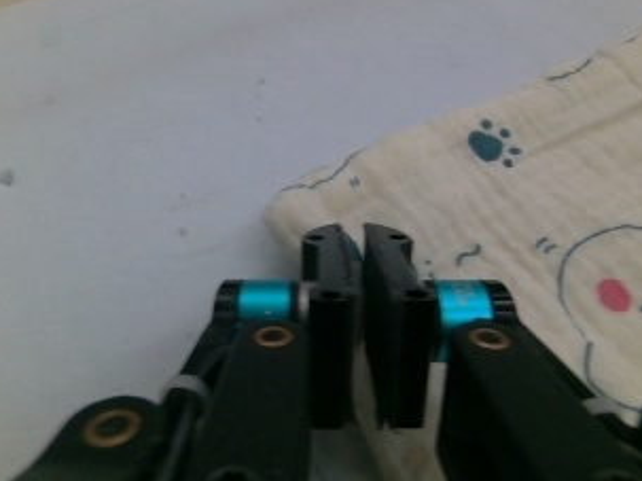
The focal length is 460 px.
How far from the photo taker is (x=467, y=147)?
14.1 cm

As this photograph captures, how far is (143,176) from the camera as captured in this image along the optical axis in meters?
0.13

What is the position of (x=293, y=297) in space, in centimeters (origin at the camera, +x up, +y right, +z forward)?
(-1.0, -0.5, 8.3)

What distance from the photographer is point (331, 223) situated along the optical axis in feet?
0.36

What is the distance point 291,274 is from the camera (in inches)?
4.04

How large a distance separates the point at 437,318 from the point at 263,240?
0.06 m

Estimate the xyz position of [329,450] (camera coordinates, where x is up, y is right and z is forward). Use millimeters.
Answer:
(-39, 1, 84)

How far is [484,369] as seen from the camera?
2.52 inches

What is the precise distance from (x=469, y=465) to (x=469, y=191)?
82mm

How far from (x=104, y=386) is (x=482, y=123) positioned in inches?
5.10

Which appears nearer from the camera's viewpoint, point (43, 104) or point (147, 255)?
point (147, 255)

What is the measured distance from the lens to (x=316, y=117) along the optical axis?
0.15 metres

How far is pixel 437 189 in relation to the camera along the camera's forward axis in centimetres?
13.3

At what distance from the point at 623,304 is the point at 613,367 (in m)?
0.02

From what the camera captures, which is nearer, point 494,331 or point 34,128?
point 494,331

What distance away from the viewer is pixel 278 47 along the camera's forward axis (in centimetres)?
16.7

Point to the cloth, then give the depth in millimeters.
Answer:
(600, 181), 135 millimeters

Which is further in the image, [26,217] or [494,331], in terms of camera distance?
[26,217]
